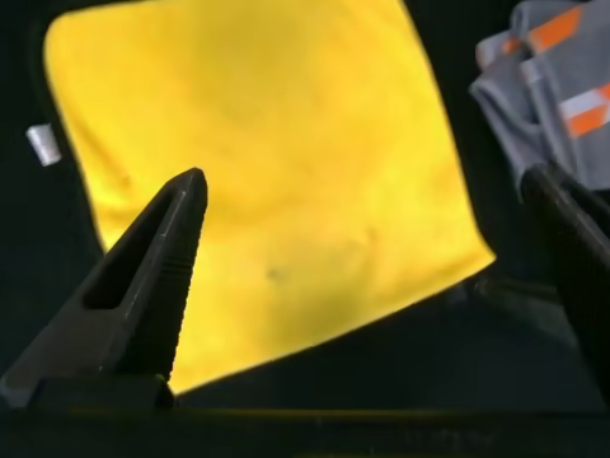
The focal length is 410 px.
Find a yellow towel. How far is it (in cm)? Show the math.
Location: (275, 166)
Edges: (93, 213), (440, 96)
Size in pixels = √((440 − 93)² + (213 − 96)²) = 366 px
Real size ≈ 27.9 cm
Depth = focal length × real size ÷ size in pixels = 410 × 27.9 ÷ 366 = 31.3 cm
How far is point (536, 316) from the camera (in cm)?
21.7
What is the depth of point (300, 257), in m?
0.303
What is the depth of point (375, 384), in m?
0.323
